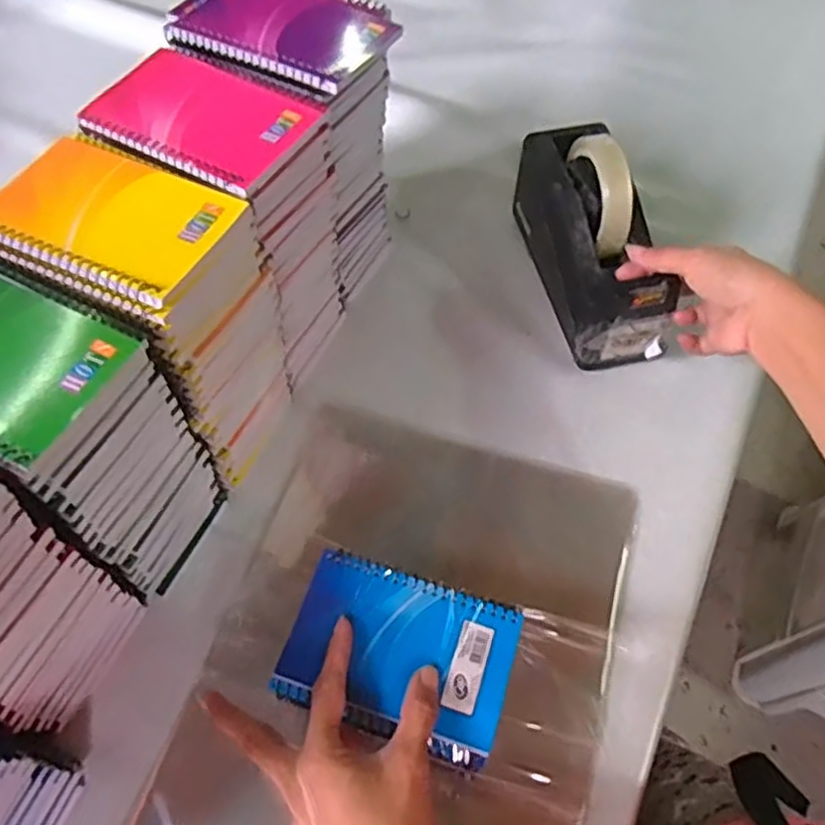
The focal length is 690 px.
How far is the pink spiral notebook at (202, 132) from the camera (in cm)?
42.6
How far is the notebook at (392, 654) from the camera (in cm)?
40.8
